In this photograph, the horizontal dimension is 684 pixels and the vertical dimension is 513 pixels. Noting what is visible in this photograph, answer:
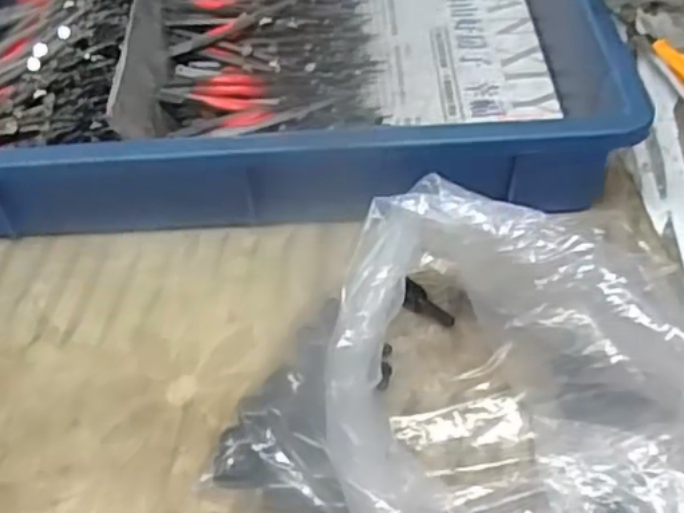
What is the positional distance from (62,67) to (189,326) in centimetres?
17.2

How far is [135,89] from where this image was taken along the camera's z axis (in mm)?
475

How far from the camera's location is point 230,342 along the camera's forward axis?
0.436 m

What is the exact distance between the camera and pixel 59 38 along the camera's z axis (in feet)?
1.612

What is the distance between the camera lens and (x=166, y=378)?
420mm

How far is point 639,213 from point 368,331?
21.9cm

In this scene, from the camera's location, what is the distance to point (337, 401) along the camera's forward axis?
33.9 centimetres

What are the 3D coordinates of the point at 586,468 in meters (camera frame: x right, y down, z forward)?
(0.105, 0.091, 0.364)

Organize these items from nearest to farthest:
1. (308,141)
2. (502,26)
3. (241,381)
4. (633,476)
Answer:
(633,476) → (241,381) → (308,141) → (502,26)

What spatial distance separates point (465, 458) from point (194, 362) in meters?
0.146

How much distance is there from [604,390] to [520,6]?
35.3 cm

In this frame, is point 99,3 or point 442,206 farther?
point 99,3

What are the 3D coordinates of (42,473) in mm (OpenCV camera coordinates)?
(-145, 105, 386)

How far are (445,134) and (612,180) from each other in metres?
0.113

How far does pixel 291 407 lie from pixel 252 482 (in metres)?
0.037

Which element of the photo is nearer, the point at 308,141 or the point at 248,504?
the point at 248,504

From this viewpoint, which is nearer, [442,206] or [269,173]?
[442,206]

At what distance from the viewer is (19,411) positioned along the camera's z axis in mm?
410

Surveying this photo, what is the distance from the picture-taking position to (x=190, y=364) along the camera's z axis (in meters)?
0.425

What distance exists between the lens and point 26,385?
0.421 metres

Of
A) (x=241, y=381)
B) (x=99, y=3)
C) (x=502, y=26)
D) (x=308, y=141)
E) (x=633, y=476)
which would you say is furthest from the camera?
(x=502, y=26)

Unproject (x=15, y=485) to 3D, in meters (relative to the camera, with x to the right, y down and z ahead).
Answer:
(-0.157, 0.110, 0.382)

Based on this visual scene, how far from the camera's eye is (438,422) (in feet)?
1.295
